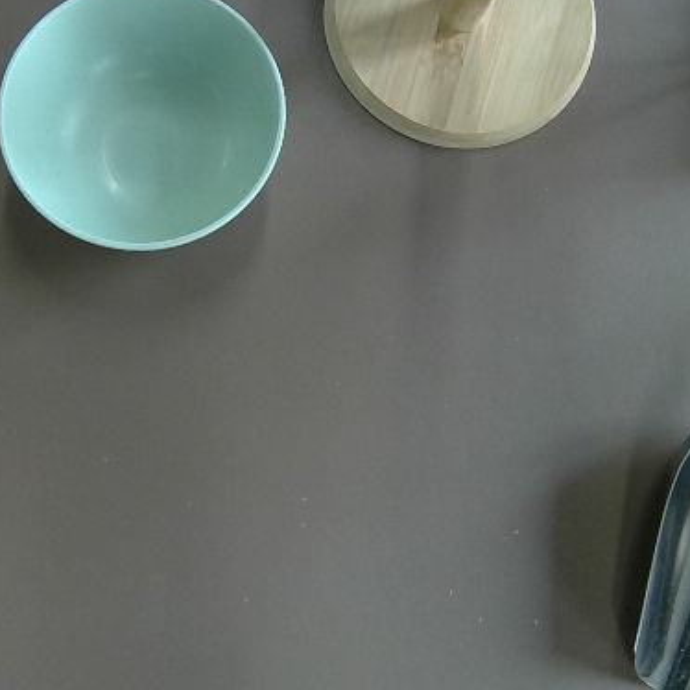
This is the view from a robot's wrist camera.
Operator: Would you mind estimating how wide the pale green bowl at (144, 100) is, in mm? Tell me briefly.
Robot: Width-wise, the pale green bowl at (144, 100) comes in at 133 mm.
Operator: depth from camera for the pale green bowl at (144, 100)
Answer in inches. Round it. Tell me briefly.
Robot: The pale green bowl at (144, 100) lies at roughly 18 in from the camera.
